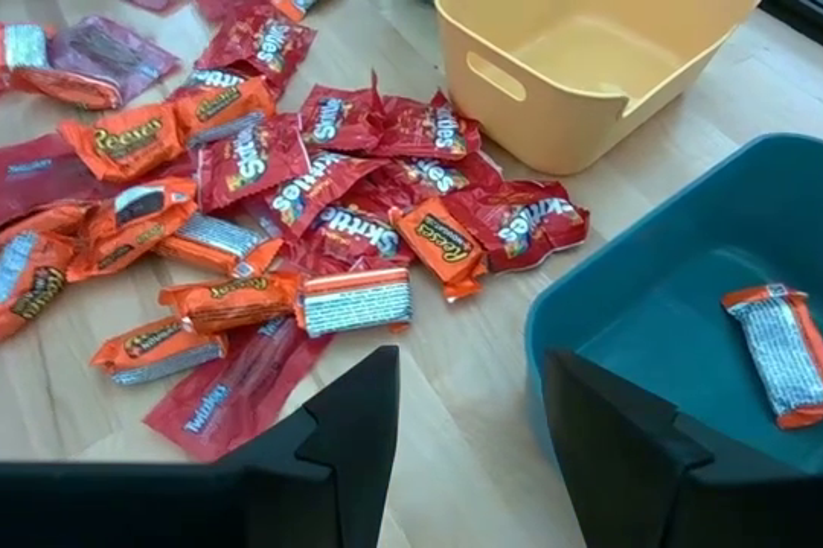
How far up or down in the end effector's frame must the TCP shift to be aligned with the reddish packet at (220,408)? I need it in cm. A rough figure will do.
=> The TCP, moving up or down in the end effector's frame to center on the reddish packet at (220,408), needs to go 9 centimeters down.
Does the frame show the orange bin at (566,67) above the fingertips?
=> Yes.
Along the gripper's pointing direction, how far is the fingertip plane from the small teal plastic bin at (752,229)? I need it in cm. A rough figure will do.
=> 18 centimeters.
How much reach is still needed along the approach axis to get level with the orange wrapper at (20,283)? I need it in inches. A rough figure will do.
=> 6 inches more.
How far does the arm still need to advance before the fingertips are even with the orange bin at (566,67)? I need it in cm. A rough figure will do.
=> 33 centimeters ahead.
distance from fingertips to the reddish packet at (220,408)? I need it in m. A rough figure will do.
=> The fingertips are 0.17 meters from the reddish packet at (220,408).
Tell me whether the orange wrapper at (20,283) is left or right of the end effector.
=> The answer is left.
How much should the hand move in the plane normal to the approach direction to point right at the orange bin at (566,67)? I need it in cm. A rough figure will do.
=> To center the orange bin at (566,67) on the tool axis, the gripper moves 10 centimeters to the right and 7 centimeters up.
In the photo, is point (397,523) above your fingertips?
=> No.
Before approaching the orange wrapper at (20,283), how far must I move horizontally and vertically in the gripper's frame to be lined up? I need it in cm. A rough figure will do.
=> To center the orange wrapper at (20,283) on the tool axis, the gripper moves 23 centimeters to the left and 4 centimeters down.
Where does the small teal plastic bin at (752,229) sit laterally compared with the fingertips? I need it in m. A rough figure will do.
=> Close to 0.17 meters to the right.
